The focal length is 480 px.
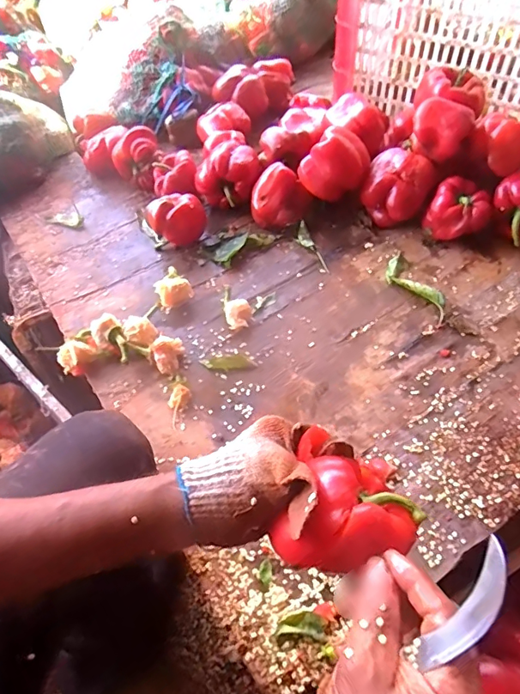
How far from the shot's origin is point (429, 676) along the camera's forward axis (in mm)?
249

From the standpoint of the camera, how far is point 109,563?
0.346 metres

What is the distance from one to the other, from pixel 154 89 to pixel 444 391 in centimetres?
82.6

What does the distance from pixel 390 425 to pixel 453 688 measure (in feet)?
1.122

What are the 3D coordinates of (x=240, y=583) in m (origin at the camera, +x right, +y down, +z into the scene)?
(-0.019, 0.237, 0.477)

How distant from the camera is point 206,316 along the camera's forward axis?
2.244ft

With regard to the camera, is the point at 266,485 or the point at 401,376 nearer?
the point at 266,485

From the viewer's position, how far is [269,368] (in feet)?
2.050

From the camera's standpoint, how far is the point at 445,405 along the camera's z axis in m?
0.579

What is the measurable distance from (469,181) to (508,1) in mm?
272

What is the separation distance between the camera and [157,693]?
0.730 metres

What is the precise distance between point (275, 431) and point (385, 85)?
2.592 ft

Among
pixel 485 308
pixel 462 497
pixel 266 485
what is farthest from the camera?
pixel 485 308

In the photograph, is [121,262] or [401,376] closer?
[401,376]

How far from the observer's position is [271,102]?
3.365 feet

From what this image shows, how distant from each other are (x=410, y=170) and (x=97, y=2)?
3.289ft

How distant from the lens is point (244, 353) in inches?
25.24

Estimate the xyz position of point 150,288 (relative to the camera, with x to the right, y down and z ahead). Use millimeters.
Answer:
(-166, -89, 722)

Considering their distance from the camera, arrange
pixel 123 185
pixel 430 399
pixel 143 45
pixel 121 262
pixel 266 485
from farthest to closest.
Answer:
pixel 143 45 → pixel 123 185 → pixel 121 262 → pixel 430 399 → pixel 266 485

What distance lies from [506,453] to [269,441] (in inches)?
13.32

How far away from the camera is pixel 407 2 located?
783 mm

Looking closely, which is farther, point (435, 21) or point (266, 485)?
point (435, 21)

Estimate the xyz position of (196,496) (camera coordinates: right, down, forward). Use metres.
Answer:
(-0.044, 0.103, 0.329)
